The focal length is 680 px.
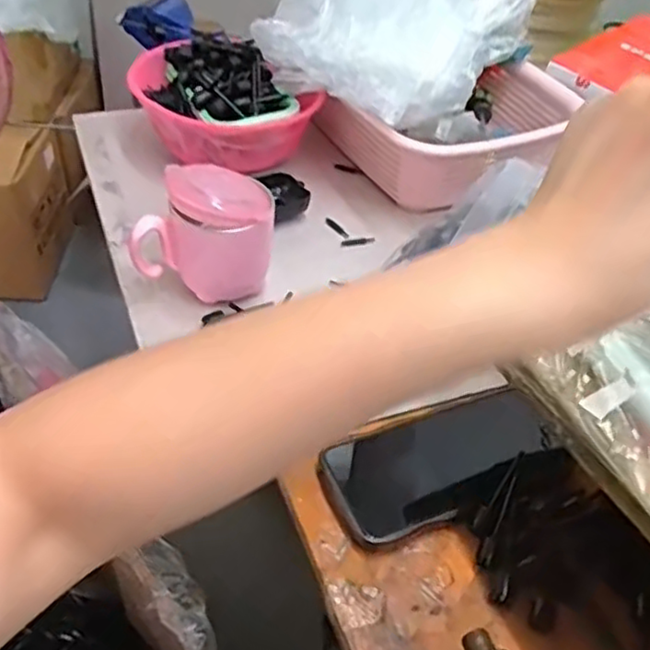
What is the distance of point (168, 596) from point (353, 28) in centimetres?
54.4

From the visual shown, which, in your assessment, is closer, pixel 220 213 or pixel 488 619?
pixel 488 619

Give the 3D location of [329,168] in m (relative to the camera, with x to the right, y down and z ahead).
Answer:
(0.005, -0.163, 0.720)

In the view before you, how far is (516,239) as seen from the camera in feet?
0.751

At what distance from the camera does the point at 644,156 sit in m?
0.214

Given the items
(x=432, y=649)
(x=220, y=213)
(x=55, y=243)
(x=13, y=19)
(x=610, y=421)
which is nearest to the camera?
(x=610, y=421)

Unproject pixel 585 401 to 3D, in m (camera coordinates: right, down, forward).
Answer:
(0.126, 0.037, 0.326)

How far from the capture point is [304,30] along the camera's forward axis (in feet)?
1.929

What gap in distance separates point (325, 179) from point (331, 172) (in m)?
0.026

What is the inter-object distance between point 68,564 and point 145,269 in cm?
33.1

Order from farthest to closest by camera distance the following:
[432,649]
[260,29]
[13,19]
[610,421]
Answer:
1. [13,19]
2. [260,29]
3. [432,649]
4. [610,421]

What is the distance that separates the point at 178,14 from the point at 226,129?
0.855 ft

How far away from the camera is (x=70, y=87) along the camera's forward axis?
5.471ft

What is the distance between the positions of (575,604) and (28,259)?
1427 millimetres

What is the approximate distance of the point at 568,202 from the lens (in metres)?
0.227

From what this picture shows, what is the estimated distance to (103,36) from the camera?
1711 mm

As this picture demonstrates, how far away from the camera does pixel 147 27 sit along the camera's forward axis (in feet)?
2.627

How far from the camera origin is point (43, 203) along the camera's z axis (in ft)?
4.856

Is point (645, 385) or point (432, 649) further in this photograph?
point (432, 649)

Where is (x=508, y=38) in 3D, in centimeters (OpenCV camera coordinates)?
(17.9, -27.9, 67.3)

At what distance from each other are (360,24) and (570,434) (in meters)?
0.419

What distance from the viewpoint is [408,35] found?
1.908 feet

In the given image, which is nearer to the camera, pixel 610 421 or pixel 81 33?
pixel 610 421
